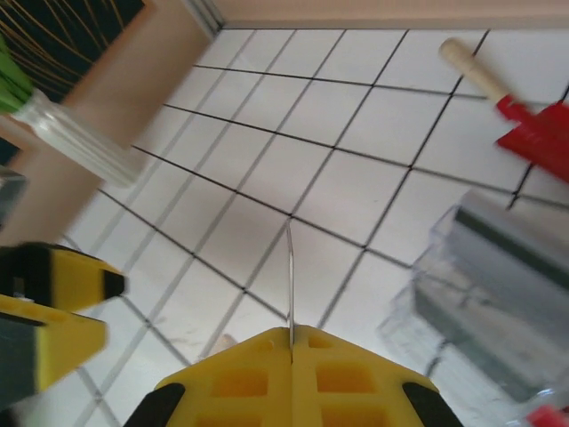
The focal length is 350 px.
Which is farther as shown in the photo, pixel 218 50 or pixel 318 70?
pixel 218 50

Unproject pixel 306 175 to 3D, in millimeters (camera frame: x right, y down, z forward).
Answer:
(27, -50, 427)

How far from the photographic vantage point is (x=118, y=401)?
39.7cm

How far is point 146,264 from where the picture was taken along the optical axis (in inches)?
19.03

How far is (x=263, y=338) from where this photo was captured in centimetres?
8.2

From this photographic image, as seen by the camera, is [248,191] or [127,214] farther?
[127,214]

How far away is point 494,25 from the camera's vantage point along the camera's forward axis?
0.40 meters

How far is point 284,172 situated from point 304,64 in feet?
0.64

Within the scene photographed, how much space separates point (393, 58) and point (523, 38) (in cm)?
13.9

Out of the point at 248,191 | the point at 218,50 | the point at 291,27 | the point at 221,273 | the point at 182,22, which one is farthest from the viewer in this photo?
the point at 182,22

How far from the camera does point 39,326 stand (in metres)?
0.17

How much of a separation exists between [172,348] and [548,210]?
0.40 m

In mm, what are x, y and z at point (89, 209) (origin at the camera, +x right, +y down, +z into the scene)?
(-346, -14, 620)

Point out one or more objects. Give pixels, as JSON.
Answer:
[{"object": "thin card", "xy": [291, 286]}]

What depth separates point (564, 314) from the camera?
0.18 metres

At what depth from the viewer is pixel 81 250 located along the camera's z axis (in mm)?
573

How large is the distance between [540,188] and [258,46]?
49.4 centimetres

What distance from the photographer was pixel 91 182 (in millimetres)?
654
